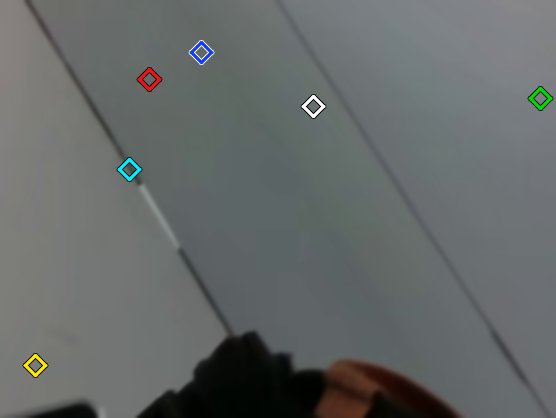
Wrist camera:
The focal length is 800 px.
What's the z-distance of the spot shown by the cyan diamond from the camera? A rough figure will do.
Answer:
approx. 104 cm
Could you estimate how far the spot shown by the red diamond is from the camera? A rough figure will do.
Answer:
approx. 92 cm
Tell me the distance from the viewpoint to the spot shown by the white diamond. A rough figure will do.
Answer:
approx. 71 cm
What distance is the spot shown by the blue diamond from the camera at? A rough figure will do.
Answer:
approx. 81 cm
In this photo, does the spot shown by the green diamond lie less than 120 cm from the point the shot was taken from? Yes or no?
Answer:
yes
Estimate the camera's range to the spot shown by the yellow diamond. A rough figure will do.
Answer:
approx. 90 cm
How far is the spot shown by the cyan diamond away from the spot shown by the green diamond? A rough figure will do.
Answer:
approx. 63 cm
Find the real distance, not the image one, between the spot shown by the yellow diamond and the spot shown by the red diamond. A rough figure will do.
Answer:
approx. 34 cm
